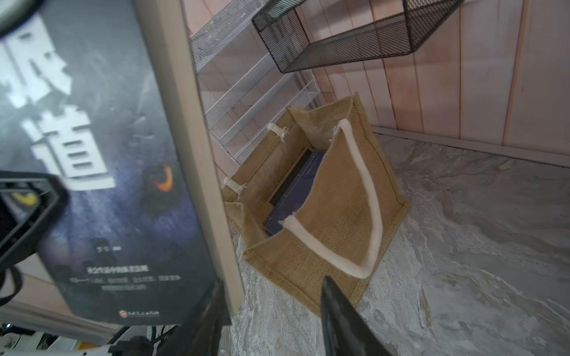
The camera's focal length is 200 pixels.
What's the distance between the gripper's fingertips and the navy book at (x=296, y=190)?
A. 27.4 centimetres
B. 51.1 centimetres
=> A
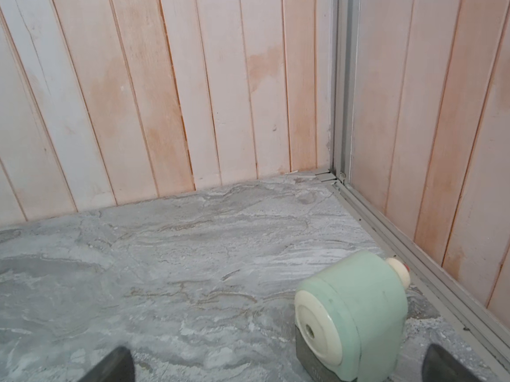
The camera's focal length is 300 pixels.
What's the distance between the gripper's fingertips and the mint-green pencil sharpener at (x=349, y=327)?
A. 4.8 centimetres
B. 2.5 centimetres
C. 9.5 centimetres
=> C
